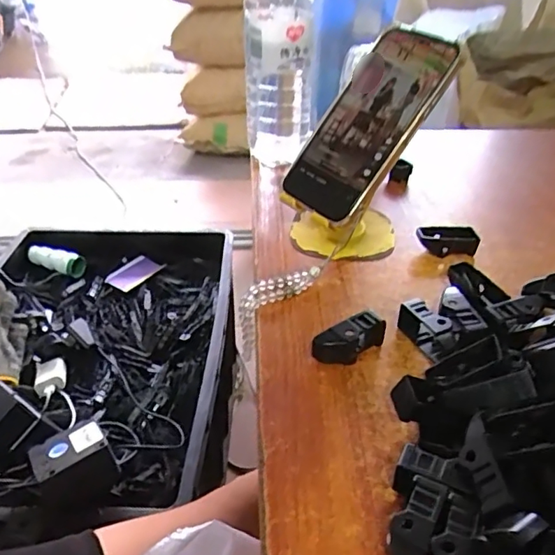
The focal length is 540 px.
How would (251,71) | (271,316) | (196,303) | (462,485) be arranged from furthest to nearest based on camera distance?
(196,303) → (251,71) → (271,316) → (462,485)

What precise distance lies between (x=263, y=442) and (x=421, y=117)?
276 millimetres

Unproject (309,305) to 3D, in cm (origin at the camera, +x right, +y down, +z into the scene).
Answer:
(2.4, 2.2, 41.2)

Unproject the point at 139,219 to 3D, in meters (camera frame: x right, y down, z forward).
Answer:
(-0.461, -0.195, 1.808)

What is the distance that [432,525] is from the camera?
24.7cm

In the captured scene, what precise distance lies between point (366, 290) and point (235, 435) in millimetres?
697

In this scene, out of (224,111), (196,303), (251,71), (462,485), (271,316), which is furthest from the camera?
(224,111)

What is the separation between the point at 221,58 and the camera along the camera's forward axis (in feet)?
6.245

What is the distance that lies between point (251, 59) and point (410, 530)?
0.464m

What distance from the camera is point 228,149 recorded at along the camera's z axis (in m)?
1.934

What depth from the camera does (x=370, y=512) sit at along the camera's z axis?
0.898 feet

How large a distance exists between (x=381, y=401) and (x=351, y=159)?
19.9 centimetres

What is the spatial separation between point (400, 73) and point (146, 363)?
0.576m

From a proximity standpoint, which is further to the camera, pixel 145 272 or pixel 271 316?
pixel 145 272

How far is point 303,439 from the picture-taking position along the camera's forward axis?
12.16 inches

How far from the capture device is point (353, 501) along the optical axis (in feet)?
0.908

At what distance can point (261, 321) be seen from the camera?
386mm

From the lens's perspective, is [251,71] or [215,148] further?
[215,148]

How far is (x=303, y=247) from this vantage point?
0.468m

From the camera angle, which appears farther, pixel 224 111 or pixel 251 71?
pixel 224 111

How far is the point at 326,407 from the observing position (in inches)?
12.99

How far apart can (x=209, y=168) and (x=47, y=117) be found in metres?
0.954

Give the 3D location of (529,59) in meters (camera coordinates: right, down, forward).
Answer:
(0.461, -0.400, 0.992)
